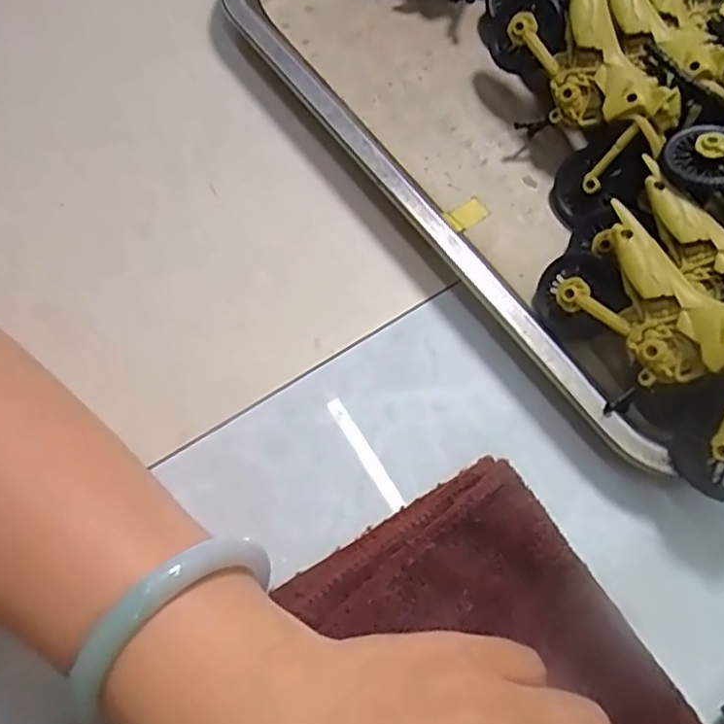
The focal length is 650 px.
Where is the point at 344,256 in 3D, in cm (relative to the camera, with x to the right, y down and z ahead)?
(-0.9, -5.7, 34.5)

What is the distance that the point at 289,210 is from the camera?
0.328m

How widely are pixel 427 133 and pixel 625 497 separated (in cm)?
19.4

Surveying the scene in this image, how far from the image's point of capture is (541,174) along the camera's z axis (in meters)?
0.313

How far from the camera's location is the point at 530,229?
11.79 inches

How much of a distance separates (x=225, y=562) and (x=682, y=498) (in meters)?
0.186

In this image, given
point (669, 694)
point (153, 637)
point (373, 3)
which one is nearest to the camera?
point (153, 637)

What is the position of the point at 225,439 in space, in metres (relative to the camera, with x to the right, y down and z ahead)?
(-0.055, 0.031, 0.274)

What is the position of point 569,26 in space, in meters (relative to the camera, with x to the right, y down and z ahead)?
(0.094, -0.152, 0.279)

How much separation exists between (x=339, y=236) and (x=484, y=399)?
122 mm

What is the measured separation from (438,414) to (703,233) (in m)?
0.132

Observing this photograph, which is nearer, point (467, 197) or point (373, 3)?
point (467, 197)

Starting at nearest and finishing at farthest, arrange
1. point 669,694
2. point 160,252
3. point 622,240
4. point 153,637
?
point 153,637
point 669,694
point 622,240
point 160,252

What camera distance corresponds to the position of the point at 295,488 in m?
0.267

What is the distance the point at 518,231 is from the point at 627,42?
10.2 centimetres

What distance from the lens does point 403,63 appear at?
0.337 metres

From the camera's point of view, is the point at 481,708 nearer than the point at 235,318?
Yes

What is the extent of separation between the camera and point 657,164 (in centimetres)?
26.8

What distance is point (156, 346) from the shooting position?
32.3 centimetres

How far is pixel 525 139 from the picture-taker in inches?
12.47

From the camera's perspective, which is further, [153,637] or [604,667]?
[604,667]

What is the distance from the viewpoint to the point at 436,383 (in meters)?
0.281

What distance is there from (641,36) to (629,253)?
4.51 inches
